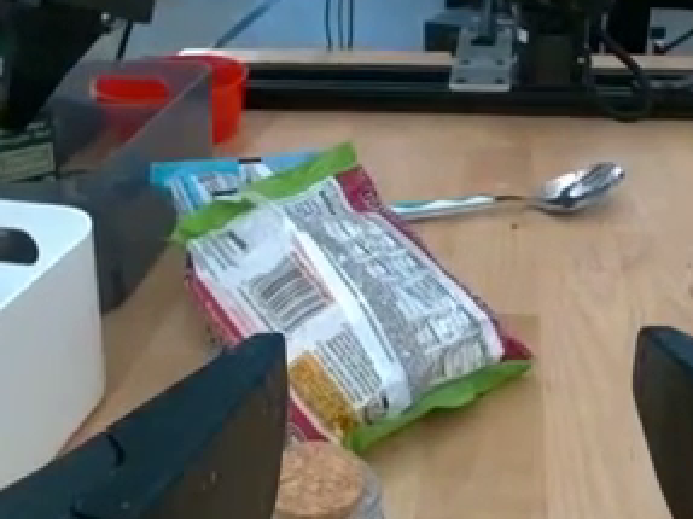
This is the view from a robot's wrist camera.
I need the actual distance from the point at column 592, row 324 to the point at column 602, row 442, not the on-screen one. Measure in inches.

3.2 inches

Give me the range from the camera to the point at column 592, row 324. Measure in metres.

0.379 metres

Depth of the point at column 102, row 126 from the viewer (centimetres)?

56.4 centimetres

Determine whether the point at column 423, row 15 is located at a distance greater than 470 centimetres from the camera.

No

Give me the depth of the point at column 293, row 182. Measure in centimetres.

38.6 centimetres

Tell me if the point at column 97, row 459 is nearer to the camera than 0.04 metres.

No

